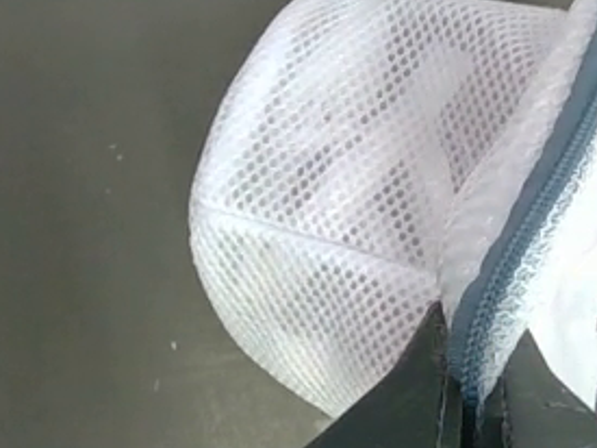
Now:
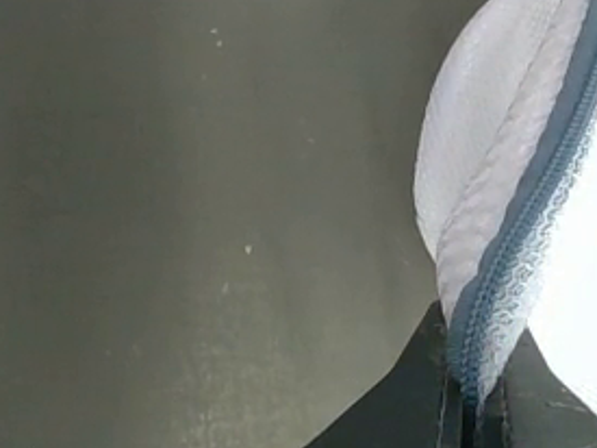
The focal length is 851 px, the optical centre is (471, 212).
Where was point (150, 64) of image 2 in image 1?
[56, 186]
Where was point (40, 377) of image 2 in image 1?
out of view
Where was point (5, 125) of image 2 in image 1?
out of view
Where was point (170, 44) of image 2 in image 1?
[72, 164]
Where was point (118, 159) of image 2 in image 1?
[36, 280]
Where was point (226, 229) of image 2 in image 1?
[150, 329]
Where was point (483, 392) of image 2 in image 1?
on the gripper
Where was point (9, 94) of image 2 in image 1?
out of view
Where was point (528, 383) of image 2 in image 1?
on the gripper
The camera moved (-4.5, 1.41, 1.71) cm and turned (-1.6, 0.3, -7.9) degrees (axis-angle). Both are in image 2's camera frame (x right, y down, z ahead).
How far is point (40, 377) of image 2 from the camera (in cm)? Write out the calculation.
Same point in image 1: out of view, so can't triangulate
Depth ≈ 32.4 cm
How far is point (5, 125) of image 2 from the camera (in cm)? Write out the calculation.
Same point in image 1: out of view, so can't triangulate
Depth ≈ 31.5 cm
